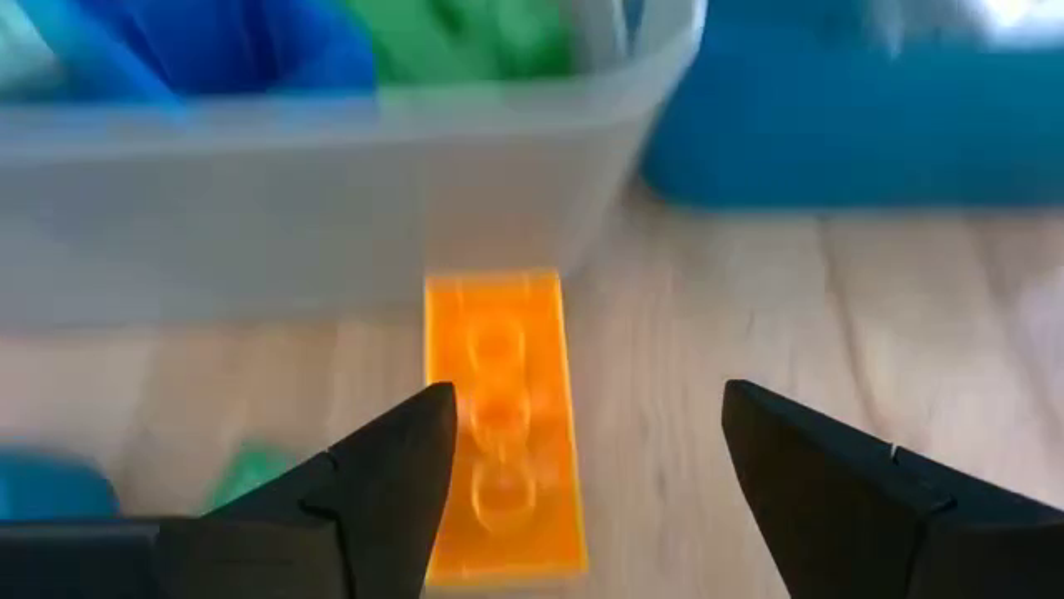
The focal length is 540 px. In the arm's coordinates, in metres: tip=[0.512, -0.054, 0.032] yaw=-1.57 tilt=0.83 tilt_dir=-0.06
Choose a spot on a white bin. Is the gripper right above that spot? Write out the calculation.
White bin: at (260, 208)
Spot straight below the gripper: (570, 434)
Offset right in the picture: about -0.062 m
Offset up in the picture: about 0.028 m
Picture right, in the arm's axes = (cos(yaw), sin(yaw)) = (cos(-1.57), sin(-1.57)) = (0.001, -1.000)
Picture up, in the arm's axes = (-sin(yaw), cos(yaw)) = (1.000, 0.001)
Move = offset right * picture right + offset up * picture up = -0.062 * (0.001, -1.000) + 0.028 * (1.000, 0.001) = (0.028, 0.062) m
New position = tip + move = (0.512, -0.054) + (0.028, 0.062) = (0.540, 0.008) m
Distance to move = sqrt(0.028^2 + 0.062^2) = 0.068 m
Lined up (within 0.02 m)? 0.068 >= 0.02, so no
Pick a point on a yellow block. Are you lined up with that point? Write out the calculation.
Yellow block: at (511, 526)
Spot straight below the gripper: (570, 434)
Offset right in the picture: about -0.014 m
Offset up in the picture: about -0.024 m
Picture right, in the arm's axes = (cos(yaw), sin(yaw)) = (cos(-1.57), sin(-1.57)) = (0.001, -1.000)
Picture up, in the arm's axes = (-sin(yaw), cos(yaw)) = (1.000, 0.001)
Move = offset right * picture right + offset up * picture up = -0.014 * (0.001, -1.000) + (-0.024) * (1.000, 0.001) = (-0.024, 0.014) m
New position = tip + move = (0.512, -0.054) + (-0.024, 0.014) = (0.488, -0.040) m
Distance to move = sqrt((-0.024)^2 + 0.014^2) = 0.028 m
Lined up (within 0.02 m)? 0.028 >= 0.02, so no
